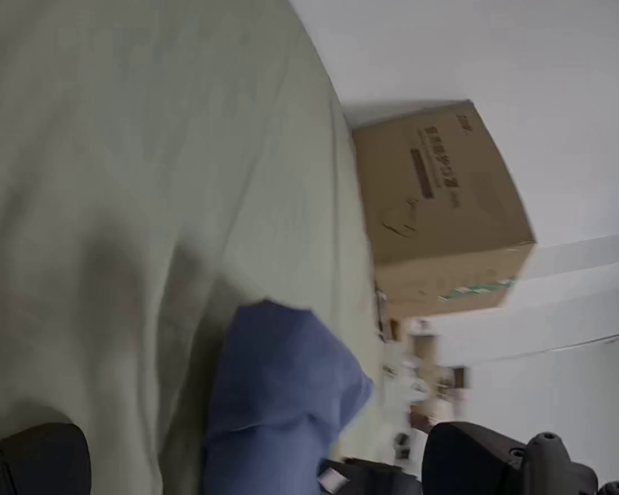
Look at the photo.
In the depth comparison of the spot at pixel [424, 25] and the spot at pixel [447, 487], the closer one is the spot at pixel [447, 487].
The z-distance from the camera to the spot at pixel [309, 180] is fourteen inches.
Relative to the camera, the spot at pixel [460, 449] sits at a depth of three inches.
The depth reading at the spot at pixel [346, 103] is forty-four inches.
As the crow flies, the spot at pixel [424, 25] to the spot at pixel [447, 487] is forty-four inches.
